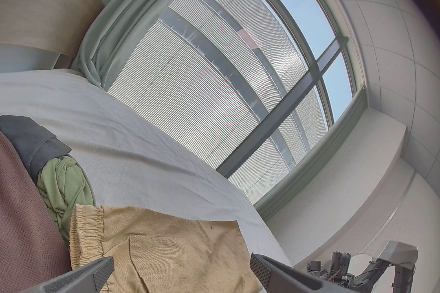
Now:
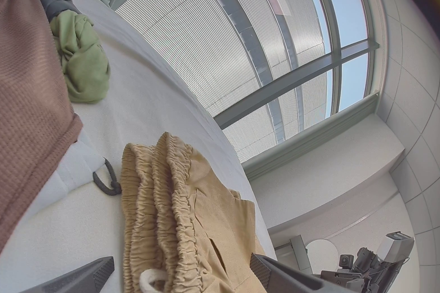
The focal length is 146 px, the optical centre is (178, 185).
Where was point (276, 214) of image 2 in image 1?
[305, 244]
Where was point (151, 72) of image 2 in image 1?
[146, 155]
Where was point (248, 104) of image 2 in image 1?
[251, 141]
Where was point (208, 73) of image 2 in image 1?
[206, 123]
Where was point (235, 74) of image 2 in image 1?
[231, 117]
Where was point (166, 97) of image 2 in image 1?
[162, 178]
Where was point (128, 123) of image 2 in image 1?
hidden
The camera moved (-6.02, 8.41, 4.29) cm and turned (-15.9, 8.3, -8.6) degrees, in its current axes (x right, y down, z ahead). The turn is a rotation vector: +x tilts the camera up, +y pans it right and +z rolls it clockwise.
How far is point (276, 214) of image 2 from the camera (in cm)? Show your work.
In image 1: (305, 244)
Lens distortion: too large to triangulate
Depth by eye ≈ 175.1 cm
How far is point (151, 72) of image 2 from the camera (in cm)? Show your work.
In image 1: (146, 155)
Lens distortion: too large to triangulate
Depth by eye ≈ 33.6 cm
